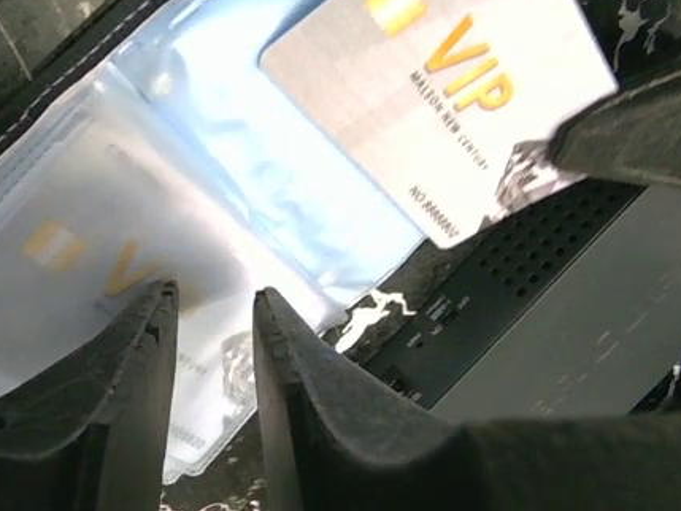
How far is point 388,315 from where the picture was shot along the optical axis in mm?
207

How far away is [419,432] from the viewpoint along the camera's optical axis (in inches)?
2.96

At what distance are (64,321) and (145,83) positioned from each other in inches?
2.06

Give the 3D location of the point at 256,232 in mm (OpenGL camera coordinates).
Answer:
(-19, 5, -149)

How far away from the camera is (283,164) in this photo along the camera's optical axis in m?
0.145

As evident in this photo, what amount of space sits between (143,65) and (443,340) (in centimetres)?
12.1

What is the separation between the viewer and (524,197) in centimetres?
18.3

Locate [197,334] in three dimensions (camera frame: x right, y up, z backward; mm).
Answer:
(-33, -18, -155)

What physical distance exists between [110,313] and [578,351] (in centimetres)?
14.7

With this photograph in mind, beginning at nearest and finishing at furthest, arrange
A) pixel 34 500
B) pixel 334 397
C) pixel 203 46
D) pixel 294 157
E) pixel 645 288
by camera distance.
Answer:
pixel 34 500 < pixel 334 397 < pixel 203 46 < pixel 294 157 < pixel 645 288

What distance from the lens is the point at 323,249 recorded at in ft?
0.539

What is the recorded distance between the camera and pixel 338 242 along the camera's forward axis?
0.166 meters

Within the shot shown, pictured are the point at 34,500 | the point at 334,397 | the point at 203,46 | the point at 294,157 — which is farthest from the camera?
the point at 294,157

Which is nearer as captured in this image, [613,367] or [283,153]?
[283,153]

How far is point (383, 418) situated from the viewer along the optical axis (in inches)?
3.13

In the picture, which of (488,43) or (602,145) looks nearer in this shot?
(488,43)

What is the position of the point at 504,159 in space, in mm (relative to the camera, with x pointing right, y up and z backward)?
(38, 23, -170)

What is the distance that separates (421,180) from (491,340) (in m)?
0.055

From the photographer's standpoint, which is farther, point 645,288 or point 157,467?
point 645,288

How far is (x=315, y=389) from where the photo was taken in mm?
89

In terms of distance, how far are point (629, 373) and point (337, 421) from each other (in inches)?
7.91

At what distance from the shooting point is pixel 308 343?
107 mm

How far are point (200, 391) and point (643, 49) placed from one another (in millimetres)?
154
